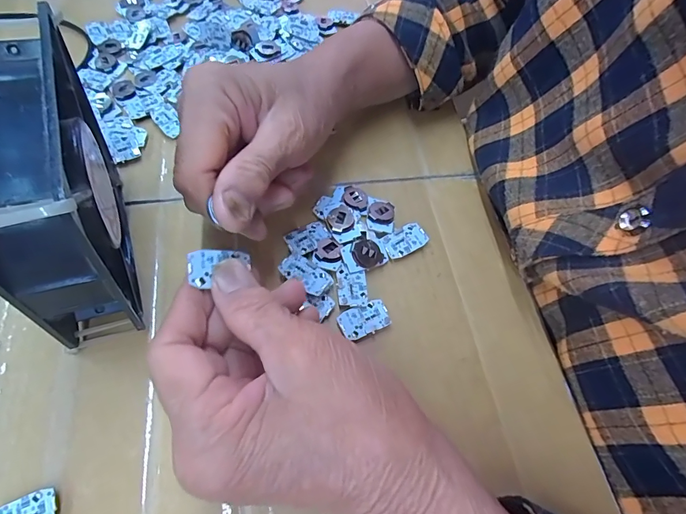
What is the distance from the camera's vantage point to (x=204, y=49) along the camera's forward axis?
12.83 inches

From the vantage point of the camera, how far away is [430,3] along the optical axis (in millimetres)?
278

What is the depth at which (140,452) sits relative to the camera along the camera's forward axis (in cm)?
18.8

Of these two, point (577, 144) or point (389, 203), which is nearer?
point (577, 144)

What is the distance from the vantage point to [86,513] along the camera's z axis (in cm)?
17.2

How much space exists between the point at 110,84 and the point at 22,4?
168 mm

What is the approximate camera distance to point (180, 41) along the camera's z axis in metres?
0.327

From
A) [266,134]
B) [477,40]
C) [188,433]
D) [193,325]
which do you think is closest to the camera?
[188,433]

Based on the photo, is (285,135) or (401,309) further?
(401,309)

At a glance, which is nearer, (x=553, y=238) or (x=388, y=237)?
(x=553, y=238)

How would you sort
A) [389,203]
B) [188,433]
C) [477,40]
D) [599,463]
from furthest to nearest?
[477,40] → [389,203] → [599,463] → [188,433]

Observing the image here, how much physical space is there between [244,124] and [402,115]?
0.165 meters

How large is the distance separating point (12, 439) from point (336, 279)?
0.619 feet

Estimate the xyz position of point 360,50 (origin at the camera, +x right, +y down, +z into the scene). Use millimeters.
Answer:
(10, -129, 250)

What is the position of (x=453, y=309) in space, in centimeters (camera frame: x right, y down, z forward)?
(6.7, 3.2, 24.7)

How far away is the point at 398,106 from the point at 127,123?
20.7 cm

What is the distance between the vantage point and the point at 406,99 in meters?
0.316

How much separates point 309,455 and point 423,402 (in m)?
0.109

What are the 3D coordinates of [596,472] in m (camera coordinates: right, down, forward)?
(0.130, 0.111, 0.213)

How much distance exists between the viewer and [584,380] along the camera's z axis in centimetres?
21.8

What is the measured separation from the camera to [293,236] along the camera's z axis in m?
0.249

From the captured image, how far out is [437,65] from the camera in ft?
0.909

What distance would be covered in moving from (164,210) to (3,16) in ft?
0.816
